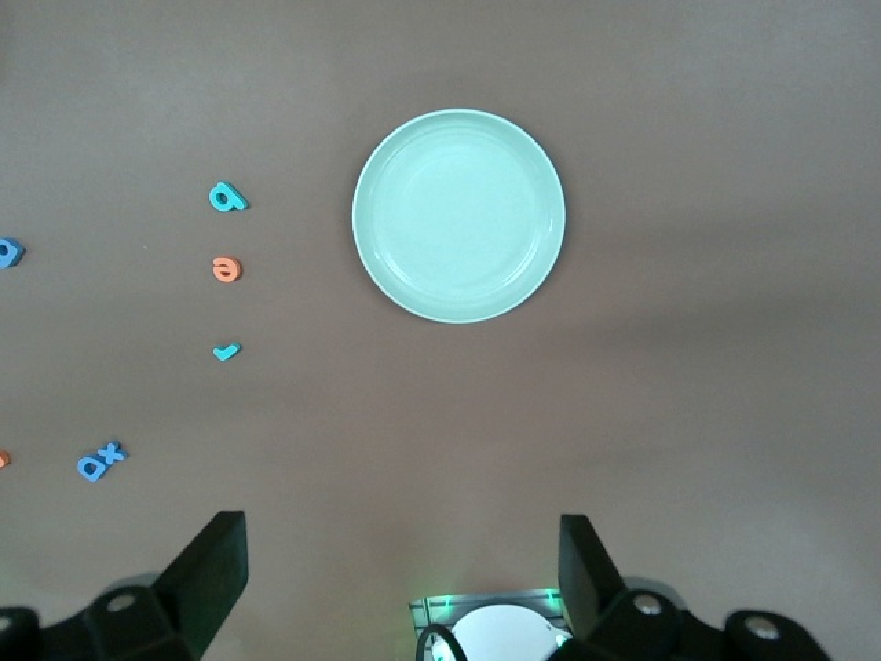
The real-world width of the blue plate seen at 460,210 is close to 20 cm.
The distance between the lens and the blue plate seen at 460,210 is 51 cm.
